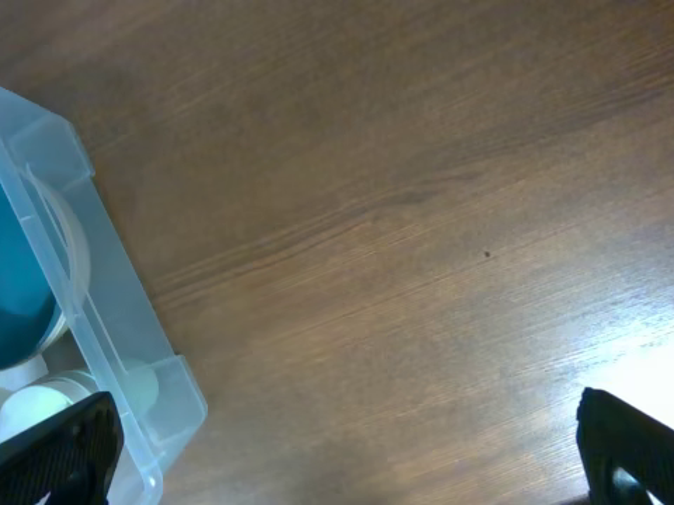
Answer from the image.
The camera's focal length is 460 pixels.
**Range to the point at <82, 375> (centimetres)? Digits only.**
38.8

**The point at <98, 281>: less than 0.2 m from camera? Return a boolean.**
False

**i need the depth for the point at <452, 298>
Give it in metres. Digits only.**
0.421

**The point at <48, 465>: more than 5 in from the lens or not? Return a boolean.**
False

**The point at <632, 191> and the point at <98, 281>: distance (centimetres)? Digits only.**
48.3

